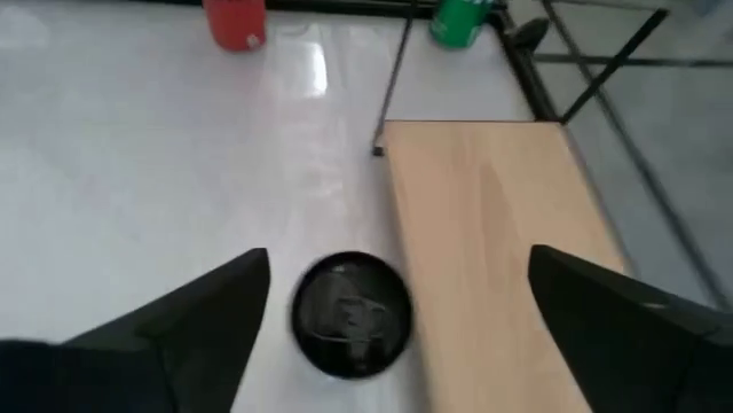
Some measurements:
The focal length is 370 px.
(1) how much further forward from fingertips to the red canned beverage
Options: 342 millimeters | 574 millimeters
Solution: 342 millimeters
(2) Where do I need to move, side to side and up and down, to be pointing at the can near (x=459, y=16)?
Options: 105 millimeters to the right, 112 millimeters up | 105 millimeters to the right, 112 millimeters down | 105 millimeters to the left, 112 millimeters up | 105 millimeters to the left, 112 millimeters down
Solution: 105 millimeters to the right, 112 millimeters up
(3) Determine if the end effector, advanced 1000 millimeters along its pointing direction, would still be short of the can near (x=459, y=16).
Options: Yes | No
Solution: No
(4) What would it take, sideways and vertically, for the arm to point at the red canned beverage?
Options: 150 millimeters to the left, 105 millimeters up | 150 millimeters to the left, 105 millimeters down | 150 millimeters to the right, 105 millimeters down | 150 millimeters to the right, 105 millimeters up
Solution: 150 millimeters to the left, 105 millimeters up
